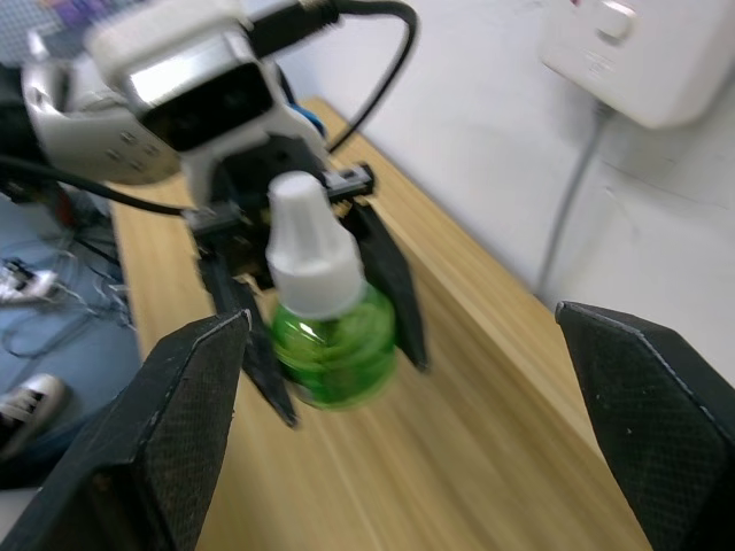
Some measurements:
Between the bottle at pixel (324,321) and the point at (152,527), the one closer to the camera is the point at (152,527).
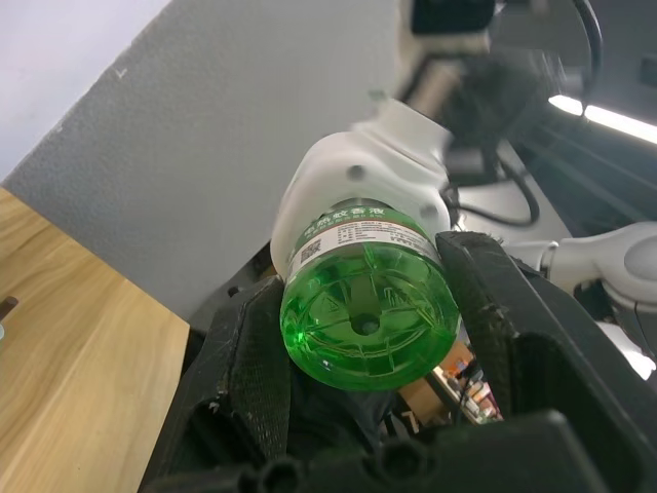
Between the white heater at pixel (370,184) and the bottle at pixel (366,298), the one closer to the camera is the bottle.
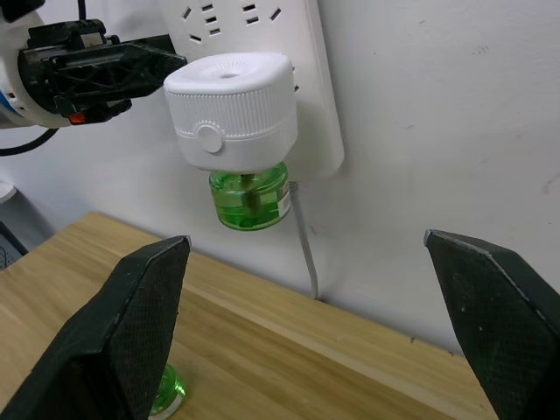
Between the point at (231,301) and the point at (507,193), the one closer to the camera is the point at (507,193).
